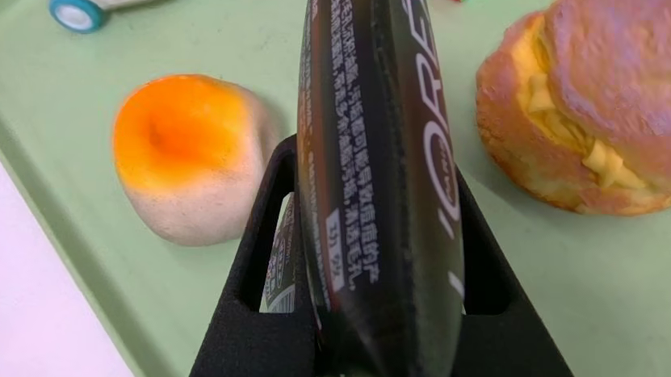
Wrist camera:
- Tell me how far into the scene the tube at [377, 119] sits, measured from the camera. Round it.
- 0.07 metres
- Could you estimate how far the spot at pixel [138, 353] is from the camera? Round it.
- 0.18 metres
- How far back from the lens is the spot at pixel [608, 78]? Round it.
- 0.14 metres
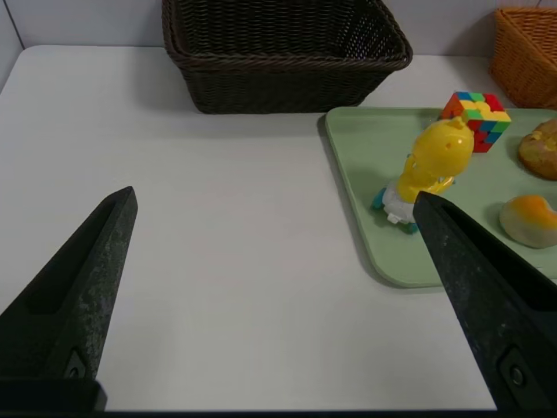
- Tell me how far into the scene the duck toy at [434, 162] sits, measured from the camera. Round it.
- 0.35 metres
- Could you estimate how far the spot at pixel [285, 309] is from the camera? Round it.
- 0.34 metres
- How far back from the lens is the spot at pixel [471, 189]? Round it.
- 0.47 metres
